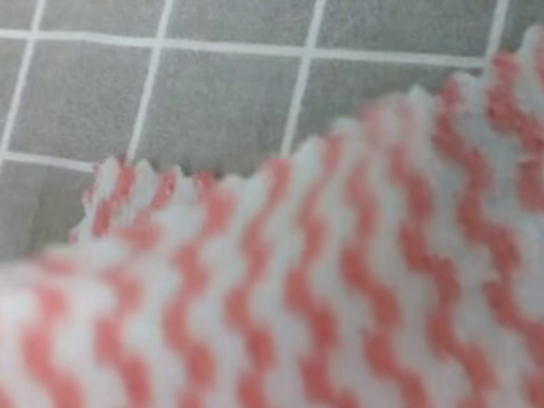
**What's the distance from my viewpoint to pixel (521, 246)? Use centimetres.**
about 16.8 centimetres

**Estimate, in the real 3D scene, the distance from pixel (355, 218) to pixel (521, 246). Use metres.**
about 0.033 metres

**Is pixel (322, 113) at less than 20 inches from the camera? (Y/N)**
Y

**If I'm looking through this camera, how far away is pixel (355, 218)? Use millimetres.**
about 179 millimetres

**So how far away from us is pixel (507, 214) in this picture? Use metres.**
about 0.177 metres

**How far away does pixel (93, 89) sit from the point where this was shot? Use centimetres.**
about 25.6 centimetres

